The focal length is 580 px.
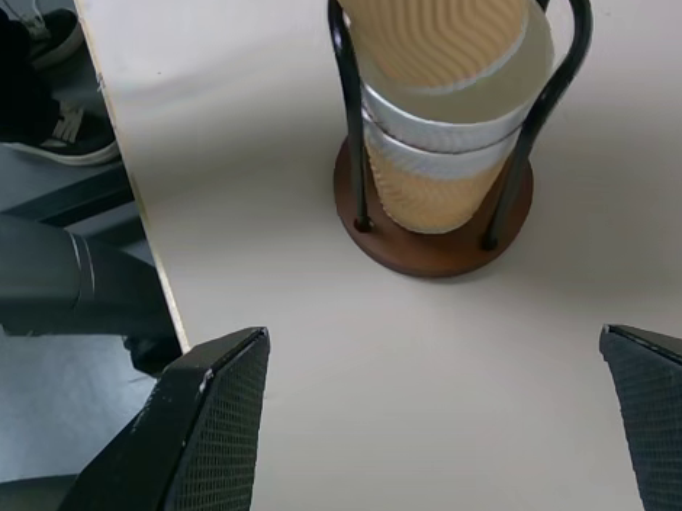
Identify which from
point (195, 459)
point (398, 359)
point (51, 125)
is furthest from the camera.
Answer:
point (51, 125)

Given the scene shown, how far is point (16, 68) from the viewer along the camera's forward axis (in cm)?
97.4

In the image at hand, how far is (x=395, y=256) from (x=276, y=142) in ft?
0.339

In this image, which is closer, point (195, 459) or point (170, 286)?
point (195, 459)

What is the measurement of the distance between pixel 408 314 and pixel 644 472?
0.719ft

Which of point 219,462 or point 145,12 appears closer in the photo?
point 219,462

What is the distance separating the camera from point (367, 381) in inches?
11.56

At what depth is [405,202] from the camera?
25.7cm

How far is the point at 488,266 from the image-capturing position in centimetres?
30.9

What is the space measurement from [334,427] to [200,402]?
0.742ft

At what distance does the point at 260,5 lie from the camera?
37.5 centimetres

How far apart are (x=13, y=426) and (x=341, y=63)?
40.06 inches

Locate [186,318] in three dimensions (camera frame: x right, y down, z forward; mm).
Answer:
(-83, 34, 313)

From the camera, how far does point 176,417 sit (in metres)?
0.069

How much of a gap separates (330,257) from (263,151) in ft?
0.254

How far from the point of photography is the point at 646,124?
32.8 centimetres

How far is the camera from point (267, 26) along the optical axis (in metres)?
0.369

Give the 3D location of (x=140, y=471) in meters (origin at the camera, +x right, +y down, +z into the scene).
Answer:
(-0.022, 0.024, 0.062)

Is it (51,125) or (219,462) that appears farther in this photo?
(51,125)

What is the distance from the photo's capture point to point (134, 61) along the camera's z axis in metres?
0.366

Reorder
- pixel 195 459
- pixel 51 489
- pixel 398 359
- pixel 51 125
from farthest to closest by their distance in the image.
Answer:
pixel 51 125 > pixel 51 489 > pixel 398 359 > pixel 195 459

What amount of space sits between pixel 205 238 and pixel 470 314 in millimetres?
153

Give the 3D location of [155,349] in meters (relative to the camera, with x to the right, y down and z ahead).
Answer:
(-0.208, 0.106, 0.652)
